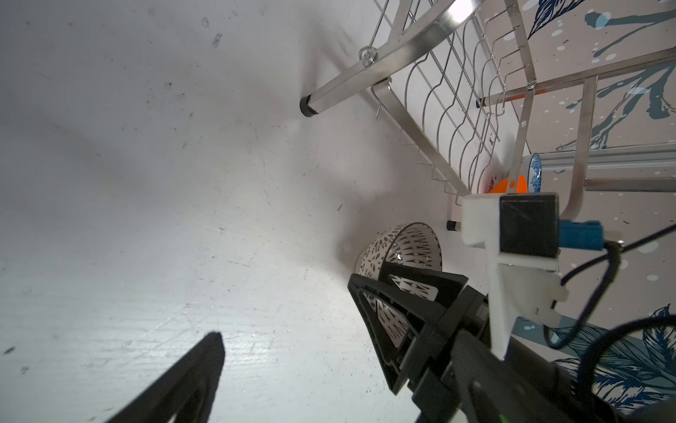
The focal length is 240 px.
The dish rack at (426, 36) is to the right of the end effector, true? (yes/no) Yes
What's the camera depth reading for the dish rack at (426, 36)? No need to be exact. ~12 cm
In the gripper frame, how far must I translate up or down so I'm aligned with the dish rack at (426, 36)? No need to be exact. 11 cm up
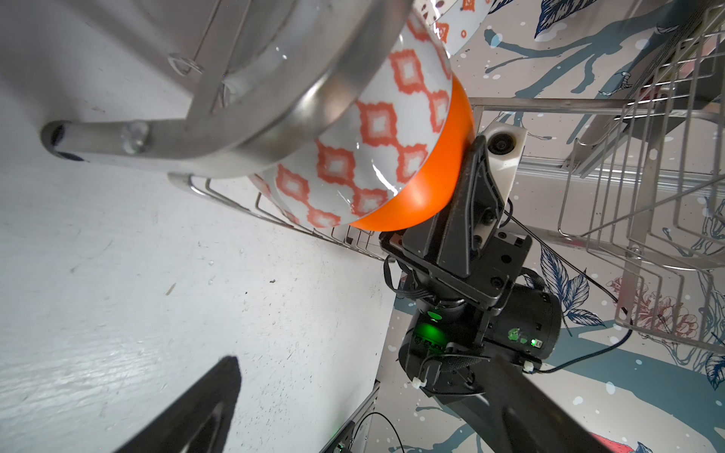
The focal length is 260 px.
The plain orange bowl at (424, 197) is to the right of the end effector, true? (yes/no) Yes
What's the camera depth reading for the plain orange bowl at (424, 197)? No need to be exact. ~13 cm
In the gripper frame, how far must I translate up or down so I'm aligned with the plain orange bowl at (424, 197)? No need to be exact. 4 cm up
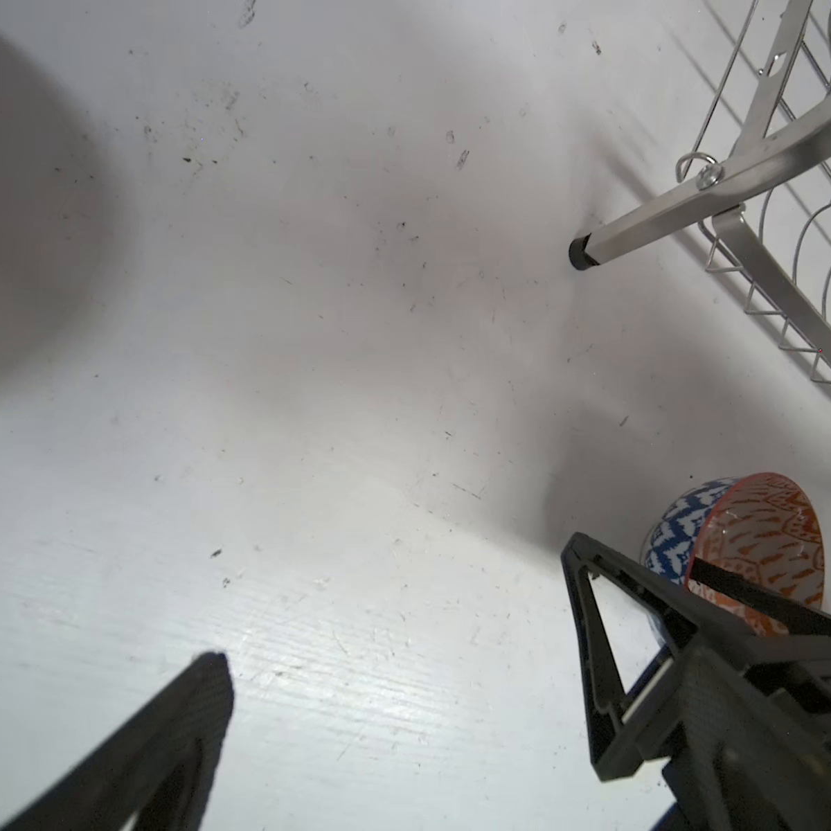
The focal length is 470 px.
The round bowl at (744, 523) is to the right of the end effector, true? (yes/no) Yes
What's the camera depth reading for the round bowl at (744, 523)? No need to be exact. ~29 cm
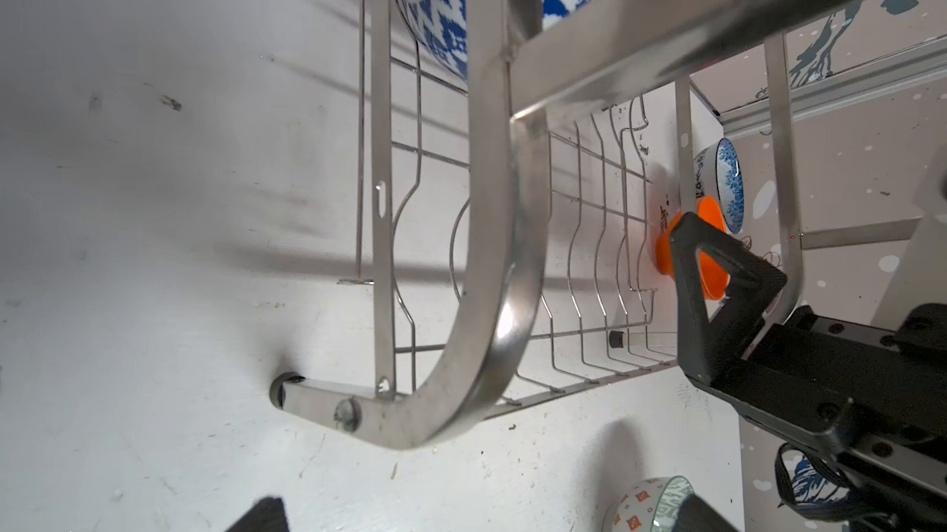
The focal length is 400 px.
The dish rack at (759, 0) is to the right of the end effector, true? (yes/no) Yes
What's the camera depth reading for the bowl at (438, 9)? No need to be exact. ~16 cm
